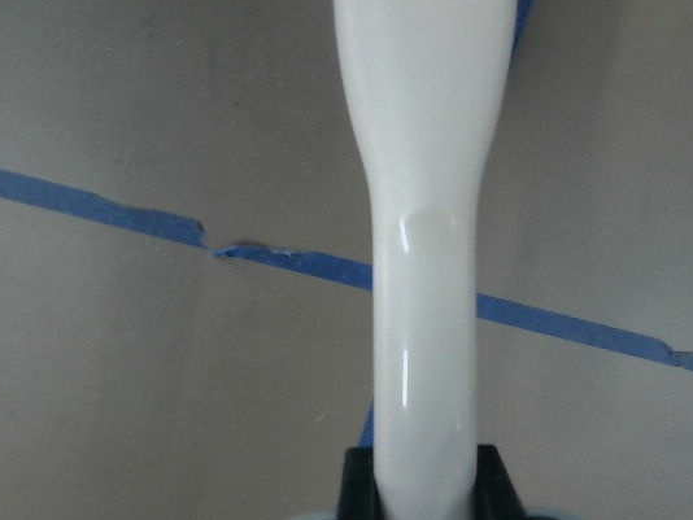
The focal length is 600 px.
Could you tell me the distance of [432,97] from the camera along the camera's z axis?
5.16 inches

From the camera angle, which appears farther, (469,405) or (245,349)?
(245,349)

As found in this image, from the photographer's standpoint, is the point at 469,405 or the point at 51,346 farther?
the point at 51,346

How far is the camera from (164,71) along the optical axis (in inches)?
7.99

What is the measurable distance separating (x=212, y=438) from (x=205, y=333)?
0.05m

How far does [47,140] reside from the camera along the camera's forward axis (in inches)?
8.24

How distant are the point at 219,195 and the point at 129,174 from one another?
3.1cm

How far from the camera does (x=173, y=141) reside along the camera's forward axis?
21.0 centimetres

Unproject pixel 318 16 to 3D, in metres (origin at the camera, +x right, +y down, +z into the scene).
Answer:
(-0.009, -0.080, 0.198)

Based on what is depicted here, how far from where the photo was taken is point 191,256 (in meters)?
0.22

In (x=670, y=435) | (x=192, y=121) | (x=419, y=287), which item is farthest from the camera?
(x=670, y=435)

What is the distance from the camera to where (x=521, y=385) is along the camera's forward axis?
0.24m

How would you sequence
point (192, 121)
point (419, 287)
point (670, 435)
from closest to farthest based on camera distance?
point (419, 287) → point (192, 121) → point (670, 435)

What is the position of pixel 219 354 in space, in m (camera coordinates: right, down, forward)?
(-0.049, 0.037, 0.237)

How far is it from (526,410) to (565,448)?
0.03 meters

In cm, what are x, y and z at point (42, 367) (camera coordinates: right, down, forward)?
(-11.7, 4.1, 23.6)

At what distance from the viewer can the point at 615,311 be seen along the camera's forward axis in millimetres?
234

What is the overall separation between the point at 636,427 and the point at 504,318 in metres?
0.08

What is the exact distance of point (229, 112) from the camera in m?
0.21

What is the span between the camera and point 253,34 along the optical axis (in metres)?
0.20

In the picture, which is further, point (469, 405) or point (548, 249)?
point (548, 249)

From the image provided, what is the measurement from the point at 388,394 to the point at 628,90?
0.14 m

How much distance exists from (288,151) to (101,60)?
0.07m
